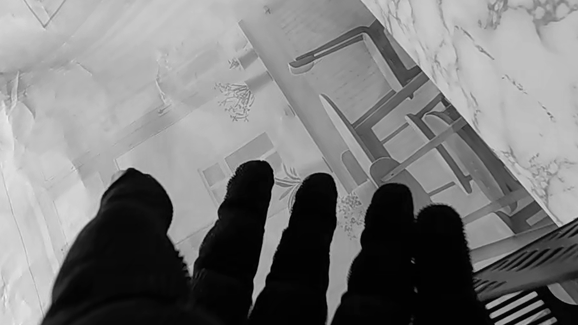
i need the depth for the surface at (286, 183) 634 mm
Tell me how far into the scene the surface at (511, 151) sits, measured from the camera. 379 mm
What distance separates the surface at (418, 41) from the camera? 431 mm
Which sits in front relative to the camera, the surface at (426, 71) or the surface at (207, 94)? the surface at (426, 71)
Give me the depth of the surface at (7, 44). 818 mm
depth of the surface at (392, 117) 607 mm
